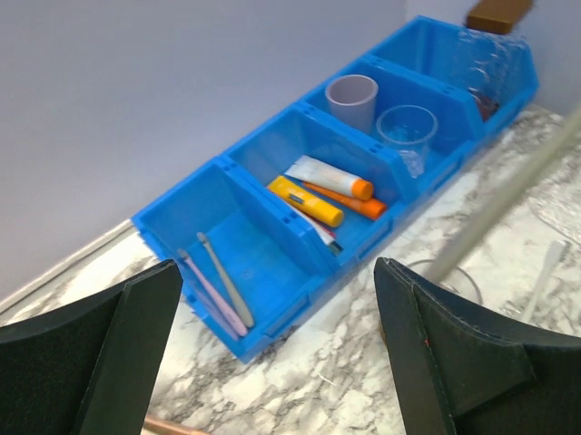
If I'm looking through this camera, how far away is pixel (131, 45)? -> Roughly 49.2 centimetres from the viewpoint.
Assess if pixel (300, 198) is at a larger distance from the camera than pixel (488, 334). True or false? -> True
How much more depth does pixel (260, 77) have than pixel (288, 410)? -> About 23.3 centimetres further away.
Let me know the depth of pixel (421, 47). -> I'd estimate 66.5 centimetres.
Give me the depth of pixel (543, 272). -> 44.6 centimetres.
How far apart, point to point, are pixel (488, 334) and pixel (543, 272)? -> 46.9 centimetres
